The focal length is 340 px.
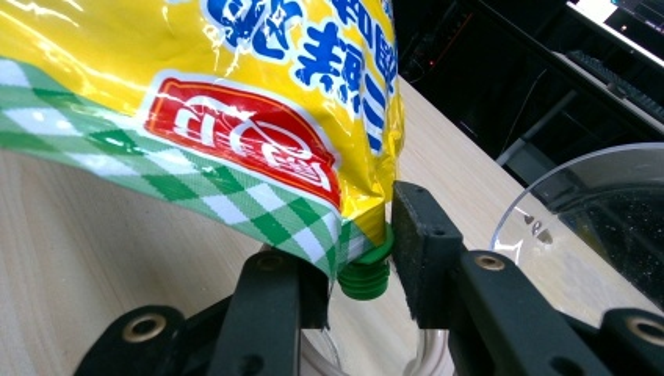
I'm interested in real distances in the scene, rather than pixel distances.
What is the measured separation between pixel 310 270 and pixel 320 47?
54 mm

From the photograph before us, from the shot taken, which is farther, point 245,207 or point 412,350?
point 412,350

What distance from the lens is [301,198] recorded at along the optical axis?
72mm

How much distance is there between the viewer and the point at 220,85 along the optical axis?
0.072 metres

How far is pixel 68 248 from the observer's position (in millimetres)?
174

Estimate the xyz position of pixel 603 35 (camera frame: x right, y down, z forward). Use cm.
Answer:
(105.1, -59.2, 129.8)

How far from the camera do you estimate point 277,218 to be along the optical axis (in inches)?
2.69

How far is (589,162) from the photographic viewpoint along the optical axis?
12.0 centimetres

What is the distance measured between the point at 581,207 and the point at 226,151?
0.433ft

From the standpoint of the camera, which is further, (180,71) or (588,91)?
(588,91)

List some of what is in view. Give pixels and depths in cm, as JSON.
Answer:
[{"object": "pouch", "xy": [235, 94], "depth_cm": 7.3}, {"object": "green cap", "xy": [364, 274], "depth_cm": 10.6}]

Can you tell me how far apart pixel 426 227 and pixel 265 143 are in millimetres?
42

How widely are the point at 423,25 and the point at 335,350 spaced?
6.486 ft

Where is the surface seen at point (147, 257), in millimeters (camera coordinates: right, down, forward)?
(-102, 39, 190)

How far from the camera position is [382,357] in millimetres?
214

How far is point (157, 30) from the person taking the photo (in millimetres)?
66

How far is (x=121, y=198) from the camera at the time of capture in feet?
0.677

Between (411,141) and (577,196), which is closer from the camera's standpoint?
(577,196)
